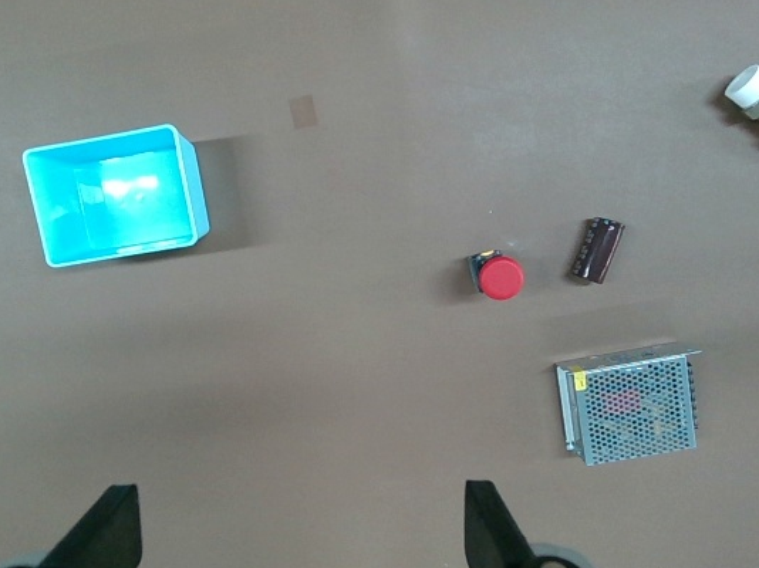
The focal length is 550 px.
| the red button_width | 3.9 centimetres. |
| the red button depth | 48.5 centimetres. |
